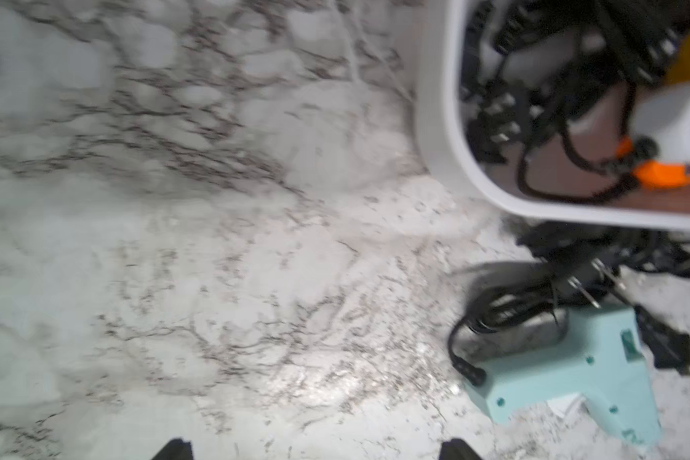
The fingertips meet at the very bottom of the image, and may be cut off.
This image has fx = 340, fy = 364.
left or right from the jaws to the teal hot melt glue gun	Right.
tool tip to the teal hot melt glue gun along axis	3.7 in.
